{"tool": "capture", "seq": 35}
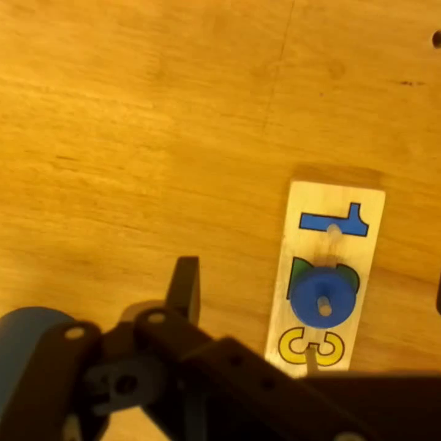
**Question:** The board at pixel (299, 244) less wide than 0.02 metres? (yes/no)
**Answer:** No.

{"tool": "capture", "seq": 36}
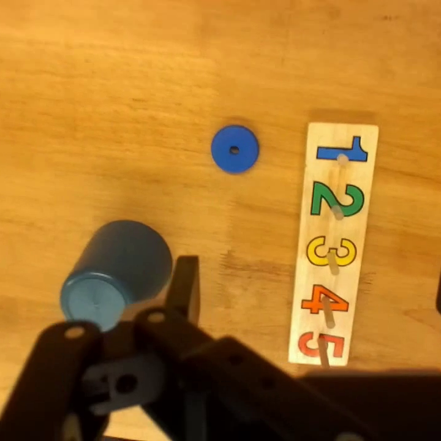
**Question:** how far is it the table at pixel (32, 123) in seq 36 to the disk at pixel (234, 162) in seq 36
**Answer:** 0.171 metres.

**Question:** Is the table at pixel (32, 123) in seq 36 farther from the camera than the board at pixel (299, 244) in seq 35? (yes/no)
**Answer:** Yes.

